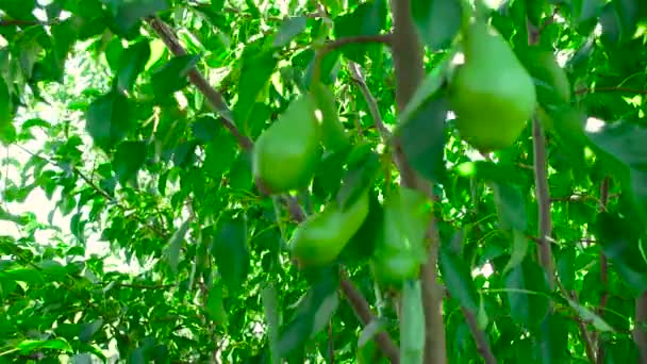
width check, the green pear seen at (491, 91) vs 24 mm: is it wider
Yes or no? Yes.
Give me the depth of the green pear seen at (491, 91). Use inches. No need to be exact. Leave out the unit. 32
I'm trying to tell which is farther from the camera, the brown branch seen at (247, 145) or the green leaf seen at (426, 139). brown branch
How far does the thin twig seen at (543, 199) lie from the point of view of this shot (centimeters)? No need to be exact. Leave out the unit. 167
